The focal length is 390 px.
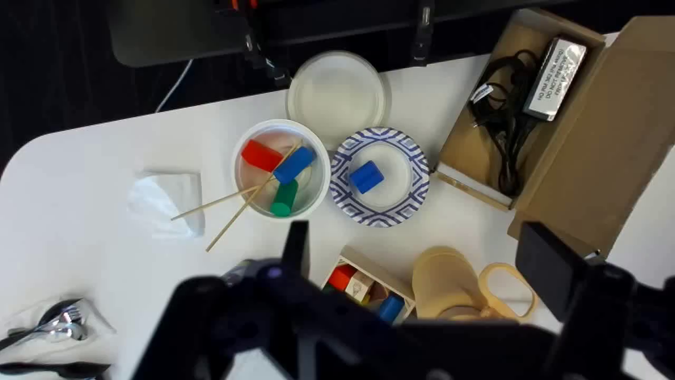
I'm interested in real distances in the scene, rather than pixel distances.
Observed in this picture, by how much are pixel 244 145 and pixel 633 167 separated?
0.50 m

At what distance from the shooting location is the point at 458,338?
3.60 inches

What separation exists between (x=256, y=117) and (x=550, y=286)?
56.3cm

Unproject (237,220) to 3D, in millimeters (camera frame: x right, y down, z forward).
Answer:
(-177, 50, 665)

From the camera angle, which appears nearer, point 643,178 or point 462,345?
point 462,345

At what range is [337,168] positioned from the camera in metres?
0.61

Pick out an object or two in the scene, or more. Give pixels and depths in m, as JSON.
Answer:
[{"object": "patterned plate", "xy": [347, 203], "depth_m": 0.611}, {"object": "open cardboard box", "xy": [595, 143], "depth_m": 0.492}]

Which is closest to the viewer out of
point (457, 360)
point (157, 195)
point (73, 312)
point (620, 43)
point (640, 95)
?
point (457, 360)

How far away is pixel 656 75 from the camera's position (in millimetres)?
445

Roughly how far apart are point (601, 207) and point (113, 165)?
73.8 cm

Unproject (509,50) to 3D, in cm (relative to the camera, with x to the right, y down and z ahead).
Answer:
(25.2, -20.9, 57.7)

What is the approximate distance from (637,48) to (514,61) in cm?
14.2

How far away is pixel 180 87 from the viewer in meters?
1.43

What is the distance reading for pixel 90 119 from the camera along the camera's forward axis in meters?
1.48

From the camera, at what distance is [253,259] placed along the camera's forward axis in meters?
0.67

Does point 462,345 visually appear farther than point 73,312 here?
No

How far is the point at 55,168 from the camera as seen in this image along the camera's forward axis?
68.9 cm

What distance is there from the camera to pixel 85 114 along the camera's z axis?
148.5 cm
